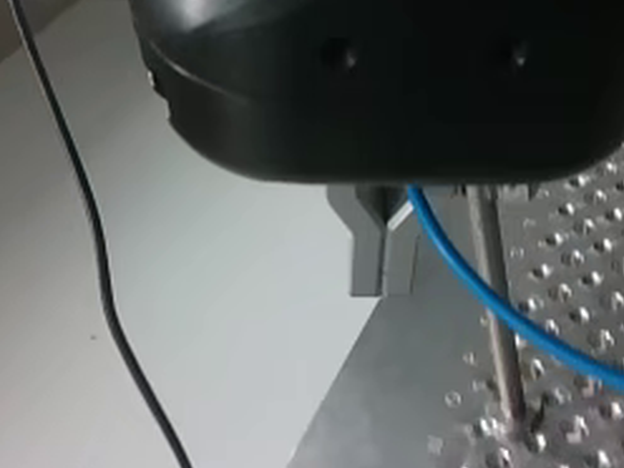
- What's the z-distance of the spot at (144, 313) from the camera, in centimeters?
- 146.7 cm.
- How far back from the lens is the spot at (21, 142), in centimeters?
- 215.5 cm.
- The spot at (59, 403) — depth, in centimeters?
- 134.3 cm.
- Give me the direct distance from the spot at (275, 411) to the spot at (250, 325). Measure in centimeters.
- 20.5 cm.
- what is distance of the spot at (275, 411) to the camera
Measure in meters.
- 1.207 m.
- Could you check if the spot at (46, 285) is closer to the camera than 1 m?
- No.
